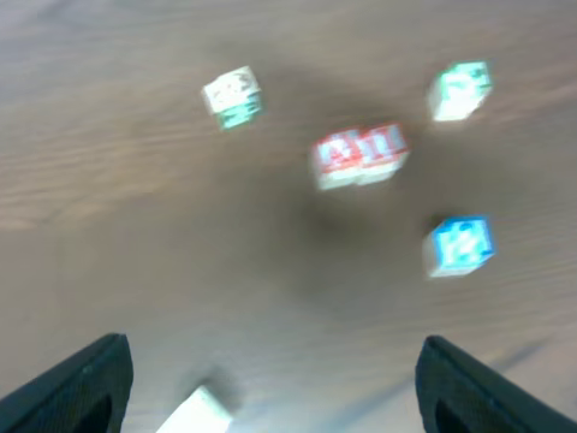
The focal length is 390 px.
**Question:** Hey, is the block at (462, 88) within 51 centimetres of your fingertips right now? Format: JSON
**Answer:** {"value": true}

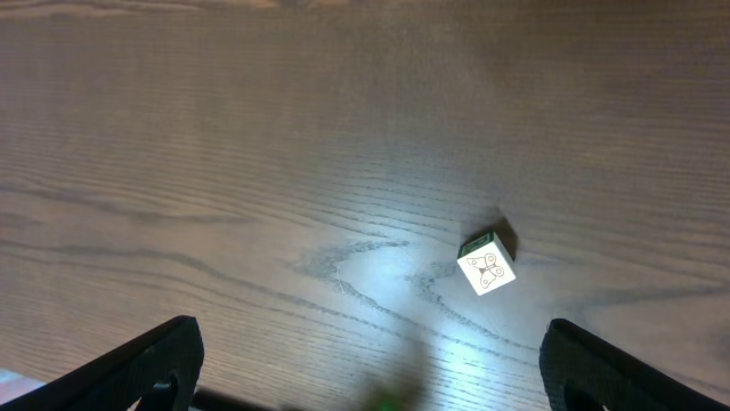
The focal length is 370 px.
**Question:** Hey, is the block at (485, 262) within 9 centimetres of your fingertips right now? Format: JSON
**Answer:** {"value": false}

